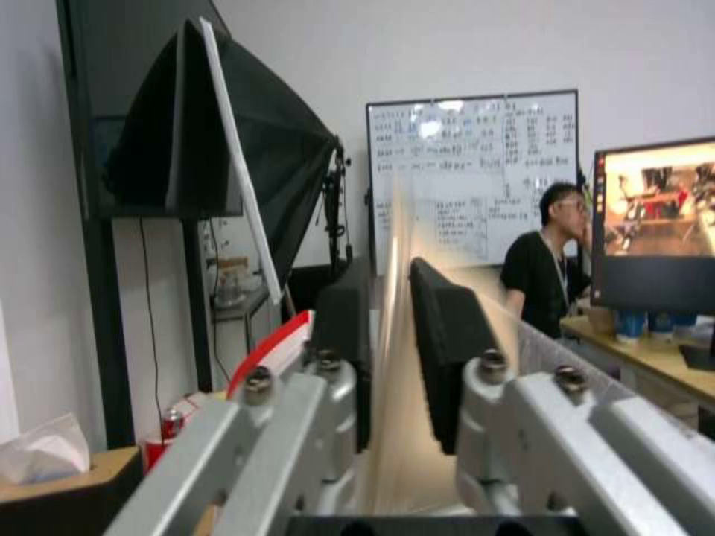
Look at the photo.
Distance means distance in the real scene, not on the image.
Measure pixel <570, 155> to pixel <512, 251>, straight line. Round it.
approx. 1.0 m

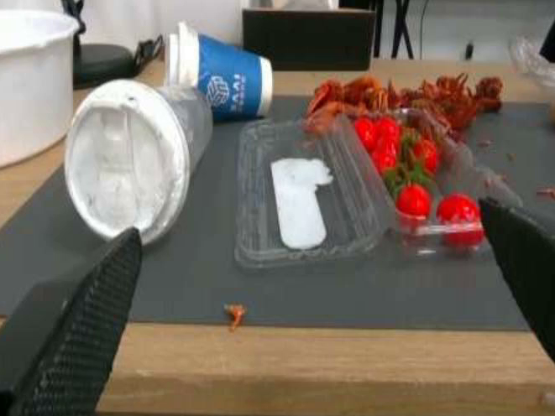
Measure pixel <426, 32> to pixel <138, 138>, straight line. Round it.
approx. 2.7 m

